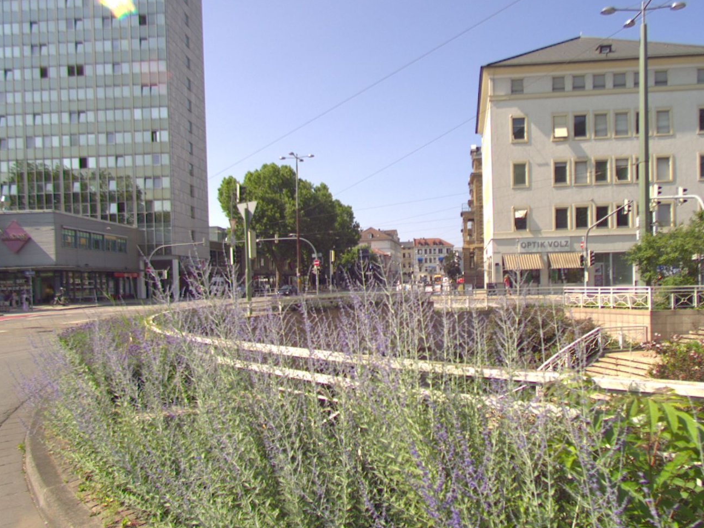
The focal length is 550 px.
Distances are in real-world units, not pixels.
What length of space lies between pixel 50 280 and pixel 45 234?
16.0ft

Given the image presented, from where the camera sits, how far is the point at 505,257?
148 feet

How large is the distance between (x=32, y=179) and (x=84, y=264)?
68.1 feet

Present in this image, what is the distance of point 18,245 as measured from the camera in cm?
5114

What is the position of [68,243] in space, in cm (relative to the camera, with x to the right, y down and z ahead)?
(-2947, -204, 5732)

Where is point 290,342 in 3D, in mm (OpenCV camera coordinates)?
(-2044, 2560, 18116)

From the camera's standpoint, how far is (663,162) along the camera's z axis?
146 ft

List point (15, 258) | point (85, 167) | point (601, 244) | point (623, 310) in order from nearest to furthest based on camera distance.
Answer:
1. point (623, 310)
2. point (601, 244)
3. point (15, 258)
4. point (85, 167)

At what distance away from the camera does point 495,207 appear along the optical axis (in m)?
45.4

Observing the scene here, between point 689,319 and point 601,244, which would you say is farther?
point 601,244

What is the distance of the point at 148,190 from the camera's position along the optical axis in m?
67.8

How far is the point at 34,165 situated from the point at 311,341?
6410cm

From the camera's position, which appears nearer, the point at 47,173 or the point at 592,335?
the point at 592,335

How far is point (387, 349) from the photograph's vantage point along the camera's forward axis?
22.2m

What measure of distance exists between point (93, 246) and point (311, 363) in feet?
153

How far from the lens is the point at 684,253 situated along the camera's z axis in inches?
825

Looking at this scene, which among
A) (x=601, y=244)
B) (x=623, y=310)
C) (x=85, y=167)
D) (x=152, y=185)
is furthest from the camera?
(x=85, y=167)

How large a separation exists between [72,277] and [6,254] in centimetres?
585

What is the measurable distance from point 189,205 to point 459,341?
5590cm

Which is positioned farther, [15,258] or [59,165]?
[59,165]

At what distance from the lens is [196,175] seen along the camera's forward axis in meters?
75.4

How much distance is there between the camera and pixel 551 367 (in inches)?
776

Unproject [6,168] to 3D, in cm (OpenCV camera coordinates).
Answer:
(-4297, -1149, 6916)
